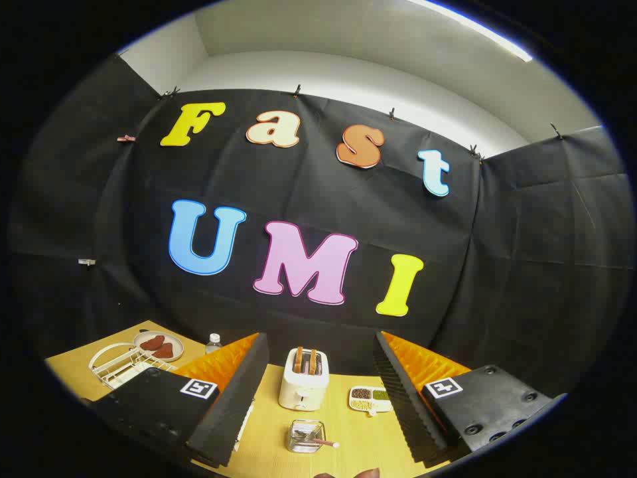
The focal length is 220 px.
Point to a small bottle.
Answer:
(214, 342)

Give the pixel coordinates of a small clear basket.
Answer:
[305, 436]

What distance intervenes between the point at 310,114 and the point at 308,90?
21.3 cm

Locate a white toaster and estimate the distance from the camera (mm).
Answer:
[304, 380], 433 mm

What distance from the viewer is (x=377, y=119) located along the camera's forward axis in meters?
0.854

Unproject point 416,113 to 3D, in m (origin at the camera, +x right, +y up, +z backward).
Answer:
(0.521, 0.791, -0.907)

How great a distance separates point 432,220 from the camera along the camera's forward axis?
866mm

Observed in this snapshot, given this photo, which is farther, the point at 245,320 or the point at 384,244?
the point at 384,244

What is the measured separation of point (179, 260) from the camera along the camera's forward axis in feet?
2.336

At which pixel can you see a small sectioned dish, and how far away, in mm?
(370, 398), 506 mm

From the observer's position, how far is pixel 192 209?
2.386ft

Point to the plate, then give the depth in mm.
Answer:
[176,346], 559 mm

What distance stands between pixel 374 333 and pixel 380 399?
34.4 cm

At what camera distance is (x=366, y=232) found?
0.817 metres

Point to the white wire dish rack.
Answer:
[117, 364]

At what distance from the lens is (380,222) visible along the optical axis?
82.7cm

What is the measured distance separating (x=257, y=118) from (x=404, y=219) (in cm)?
80.4

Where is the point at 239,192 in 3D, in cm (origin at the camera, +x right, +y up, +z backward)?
(-29.6, 20.2, -76.0)

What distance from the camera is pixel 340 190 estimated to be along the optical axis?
0.811m

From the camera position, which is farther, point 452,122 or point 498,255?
point 452,122

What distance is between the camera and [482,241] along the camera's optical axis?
0.855 metres

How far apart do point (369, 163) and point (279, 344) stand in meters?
0.910
